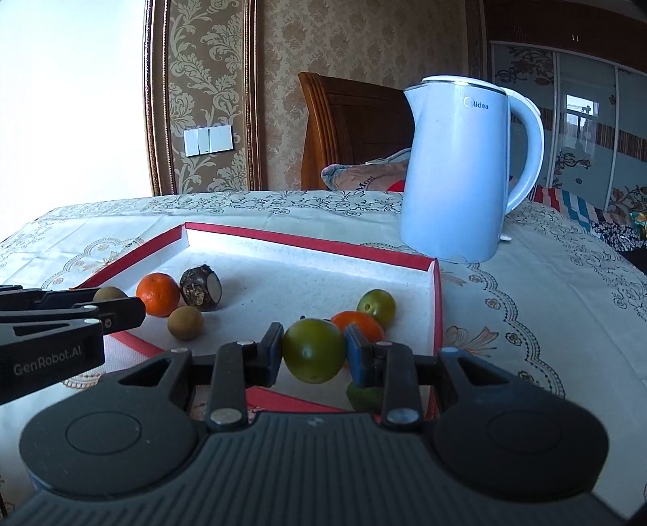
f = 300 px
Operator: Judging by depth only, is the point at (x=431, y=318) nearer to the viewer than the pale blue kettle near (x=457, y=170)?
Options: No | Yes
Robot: Yes
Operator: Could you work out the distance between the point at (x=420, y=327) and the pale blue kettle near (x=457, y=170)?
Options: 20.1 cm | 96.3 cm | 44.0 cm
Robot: 20.1 cm
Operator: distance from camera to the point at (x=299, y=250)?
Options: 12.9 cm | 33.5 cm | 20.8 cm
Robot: 33.5 cm
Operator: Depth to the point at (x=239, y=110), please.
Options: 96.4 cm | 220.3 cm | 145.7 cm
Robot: 96.4 cm
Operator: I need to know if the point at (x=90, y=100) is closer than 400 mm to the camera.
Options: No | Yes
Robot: No
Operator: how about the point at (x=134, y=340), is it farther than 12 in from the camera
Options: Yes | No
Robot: No
